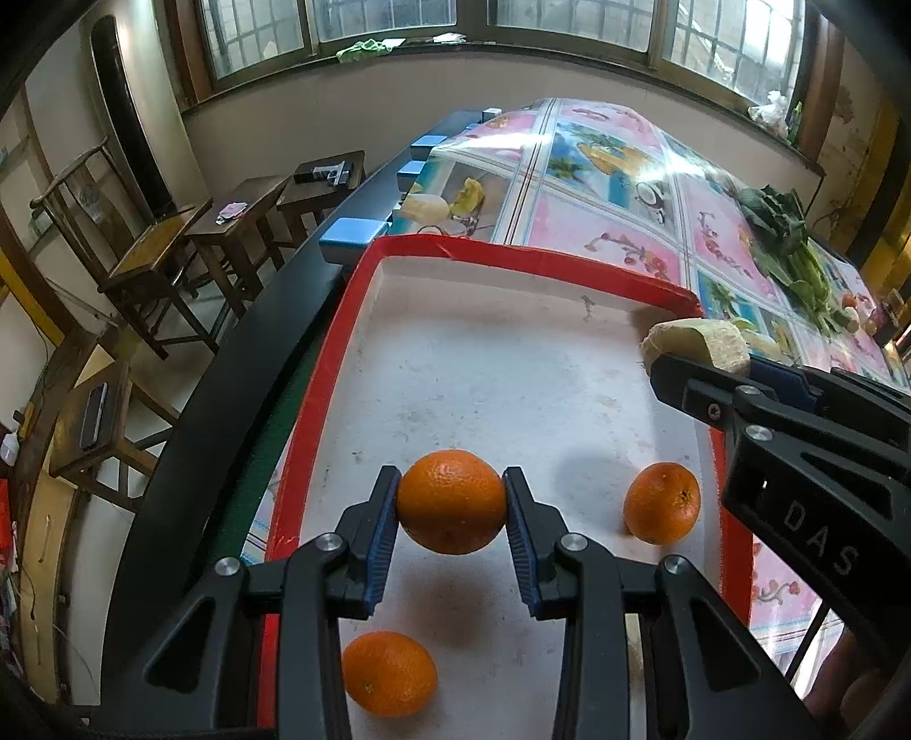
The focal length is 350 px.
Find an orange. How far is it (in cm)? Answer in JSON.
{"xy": [450, 502], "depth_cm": 9.0}
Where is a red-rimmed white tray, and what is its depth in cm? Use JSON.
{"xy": [491, 350], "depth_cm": 17.1}
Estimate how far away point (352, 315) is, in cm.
15.8
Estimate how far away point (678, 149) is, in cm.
29.4
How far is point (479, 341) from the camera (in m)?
0.17
